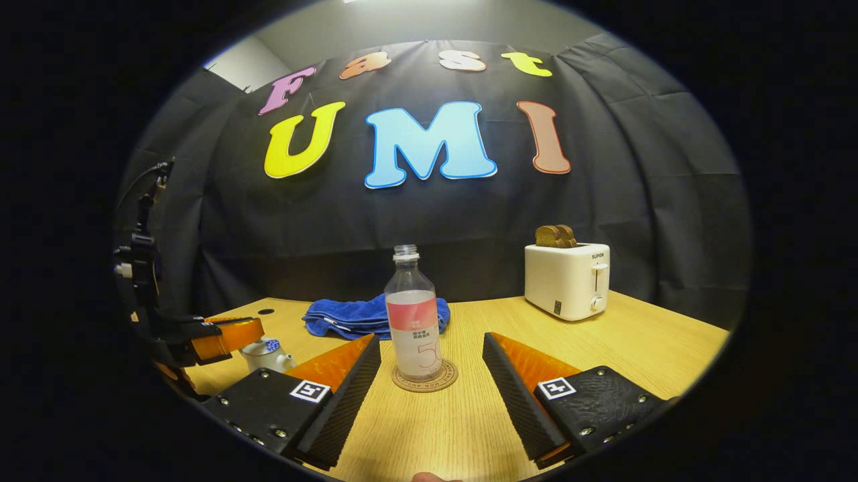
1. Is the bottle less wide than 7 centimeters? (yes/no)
yes
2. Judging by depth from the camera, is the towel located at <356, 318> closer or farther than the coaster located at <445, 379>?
farther
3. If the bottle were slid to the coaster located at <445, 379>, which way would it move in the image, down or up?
down
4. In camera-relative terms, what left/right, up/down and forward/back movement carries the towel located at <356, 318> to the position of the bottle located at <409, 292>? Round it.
13 centimeters right, 11 centimeters up and 17 centimeters back
